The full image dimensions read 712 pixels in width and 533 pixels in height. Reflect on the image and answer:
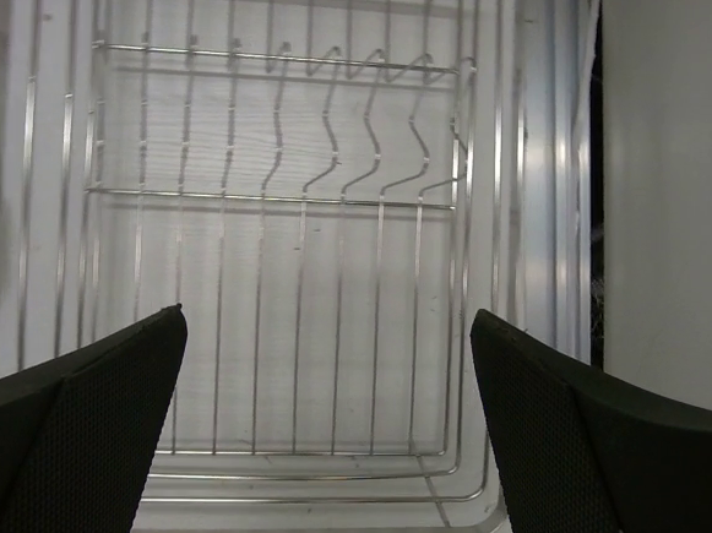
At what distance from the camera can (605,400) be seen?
8.0 centimetres

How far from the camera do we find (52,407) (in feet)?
0.265

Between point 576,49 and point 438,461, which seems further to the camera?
point 576,49

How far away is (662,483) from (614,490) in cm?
1.2

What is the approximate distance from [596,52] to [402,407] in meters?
0.375

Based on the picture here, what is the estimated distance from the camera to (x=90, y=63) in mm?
372

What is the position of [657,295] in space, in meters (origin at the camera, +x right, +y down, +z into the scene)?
(0.239, 0.023, 0.381)

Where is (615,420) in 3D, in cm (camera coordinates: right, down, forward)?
(3.8, 2.3, 7.1)

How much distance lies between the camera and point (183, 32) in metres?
0.378

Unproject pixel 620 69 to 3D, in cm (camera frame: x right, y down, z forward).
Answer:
(23.8, -17.7, 43.1)

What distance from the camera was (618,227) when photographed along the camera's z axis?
1.423 ft

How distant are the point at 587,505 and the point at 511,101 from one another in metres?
0.386

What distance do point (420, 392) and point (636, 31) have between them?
0.359 metres

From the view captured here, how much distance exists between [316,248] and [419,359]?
12.4 cm

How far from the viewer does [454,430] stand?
1.302 feet

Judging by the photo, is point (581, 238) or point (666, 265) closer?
point (666, 265)

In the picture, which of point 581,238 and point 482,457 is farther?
point 581,238

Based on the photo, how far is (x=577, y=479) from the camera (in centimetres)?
8.2

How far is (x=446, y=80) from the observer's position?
0.399 metres

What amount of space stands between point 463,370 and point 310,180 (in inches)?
7.88

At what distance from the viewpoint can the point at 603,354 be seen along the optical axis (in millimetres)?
440
